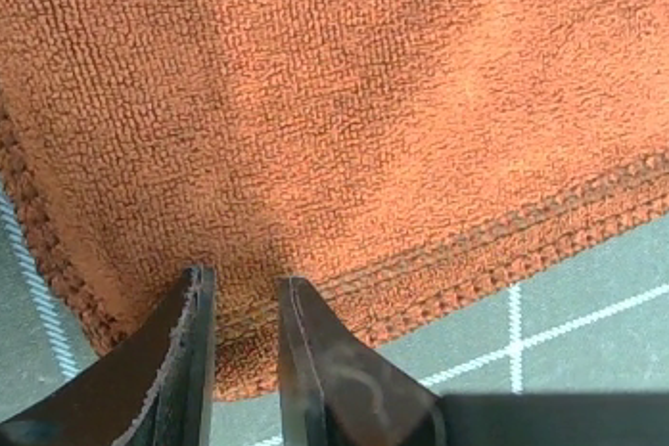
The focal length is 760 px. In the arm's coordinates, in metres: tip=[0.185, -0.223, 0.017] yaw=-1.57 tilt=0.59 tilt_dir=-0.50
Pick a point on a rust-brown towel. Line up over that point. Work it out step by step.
Rust-brown towel: at (384, 18)
Going straight down, the gripper lands at: (233, 275)
Offset right in the picture: about 0.028 m
Offset up in the picture: about 0.052 m
Picture right, in the arm's axes = (cos(yaw), sin(yaw)) = (cos(-1.57), sin(-1.57)) = (0.001, -1.000)
Picture up, in the arm's axes = (-sin(yaw), cos(yaw)) = (1.000, 0.001)
Move = offset right * picture right + offset up * picture up = 0.028 * (0.001, -1.000) + 0.052 * (1.000, 0.001) = (0.052, -0.028) m
New position = tip + move = (0.185, -0.223) + (0.052, -0.028) = (0.237, -0.251) m
Length of the move = sqrt(0.052^2 + (-0.028)^2) = 0.059 m
Lined up before moving (within 0.02 m)? 0.059 >= 0.02, so no
